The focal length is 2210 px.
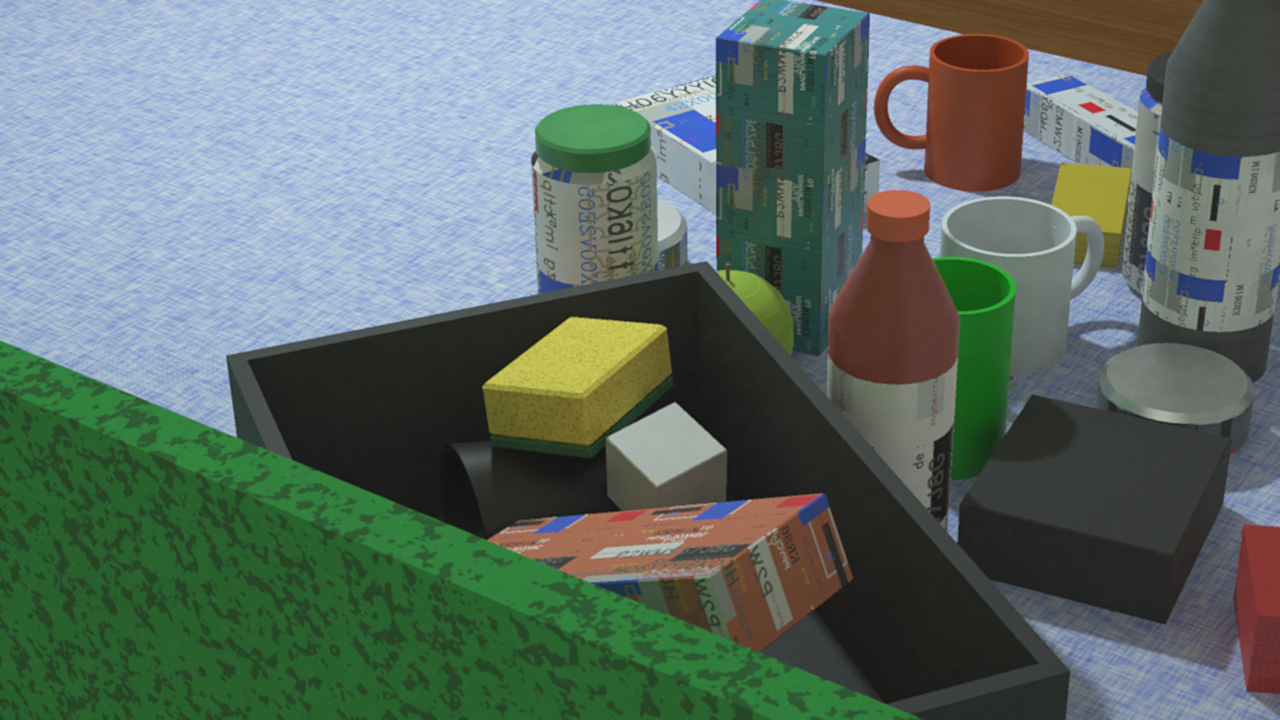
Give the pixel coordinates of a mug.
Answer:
(966,111)

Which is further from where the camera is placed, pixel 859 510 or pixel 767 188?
pixel 767 188

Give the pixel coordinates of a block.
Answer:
(1097,202)

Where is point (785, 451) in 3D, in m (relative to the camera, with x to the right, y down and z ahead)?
(0.073, 0.046, 1.103)

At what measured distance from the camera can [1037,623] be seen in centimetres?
109.9

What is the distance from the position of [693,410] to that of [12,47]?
834 mm

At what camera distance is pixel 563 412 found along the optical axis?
3.469 feet

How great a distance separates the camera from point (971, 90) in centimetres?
148.5

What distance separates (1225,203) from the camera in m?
1.227

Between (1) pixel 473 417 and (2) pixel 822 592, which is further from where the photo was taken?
(1) pixel 473 417

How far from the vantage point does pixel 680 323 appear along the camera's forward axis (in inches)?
46.68

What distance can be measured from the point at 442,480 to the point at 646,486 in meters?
0.135

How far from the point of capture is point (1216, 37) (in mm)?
1197

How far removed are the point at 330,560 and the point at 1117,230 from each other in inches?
35.75

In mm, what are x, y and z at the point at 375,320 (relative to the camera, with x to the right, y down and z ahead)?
(-165, -25, 1382)

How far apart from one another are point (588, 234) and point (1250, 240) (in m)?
0.373

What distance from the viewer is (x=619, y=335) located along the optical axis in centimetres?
111.2

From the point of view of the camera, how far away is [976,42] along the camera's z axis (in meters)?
1.535
